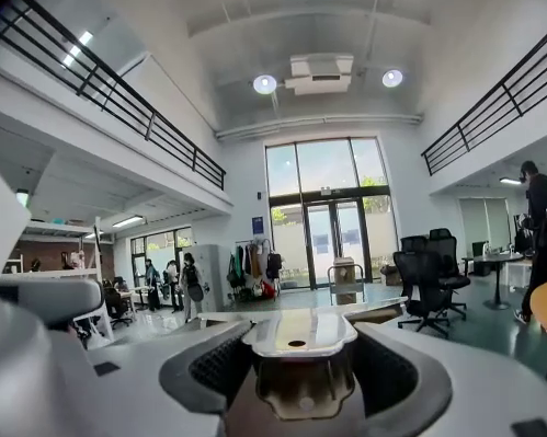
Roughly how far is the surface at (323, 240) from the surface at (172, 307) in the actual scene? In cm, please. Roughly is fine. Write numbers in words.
four hundred seventy-four centimetres
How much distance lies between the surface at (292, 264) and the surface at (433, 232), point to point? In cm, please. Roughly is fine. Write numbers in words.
three hundred twenty-seven centimetres
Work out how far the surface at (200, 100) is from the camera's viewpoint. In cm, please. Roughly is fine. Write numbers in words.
three hundred sixty-four centimetres
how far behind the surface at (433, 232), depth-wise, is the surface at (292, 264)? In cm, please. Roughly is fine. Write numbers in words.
two hundred fifty-five centimetres
